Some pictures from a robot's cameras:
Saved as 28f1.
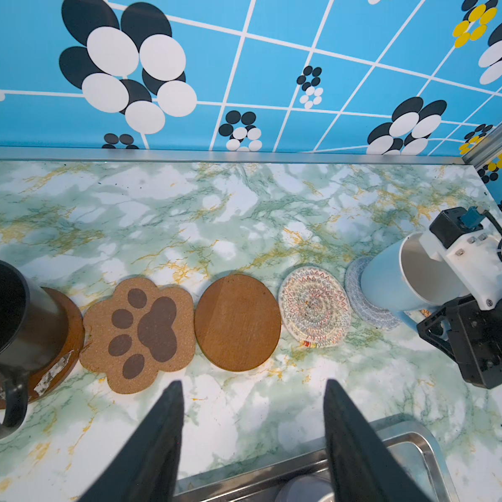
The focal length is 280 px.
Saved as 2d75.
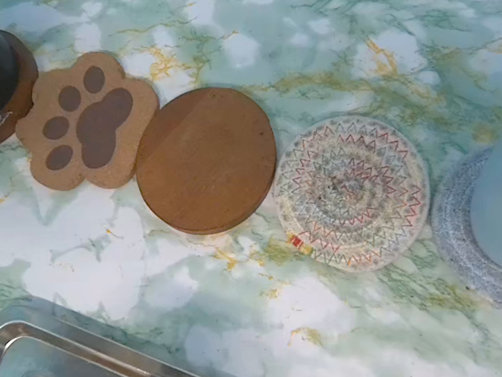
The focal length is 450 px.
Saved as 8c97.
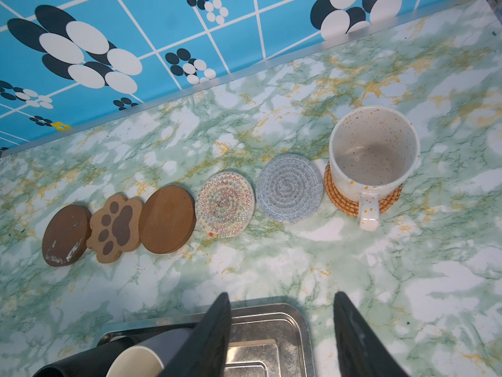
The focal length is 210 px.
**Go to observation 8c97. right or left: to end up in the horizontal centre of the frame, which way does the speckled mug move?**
left

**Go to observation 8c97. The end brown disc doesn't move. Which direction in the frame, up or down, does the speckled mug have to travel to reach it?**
down

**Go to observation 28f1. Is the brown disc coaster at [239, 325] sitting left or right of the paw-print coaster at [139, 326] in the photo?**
right

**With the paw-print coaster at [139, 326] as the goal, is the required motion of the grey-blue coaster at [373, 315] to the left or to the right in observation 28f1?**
left

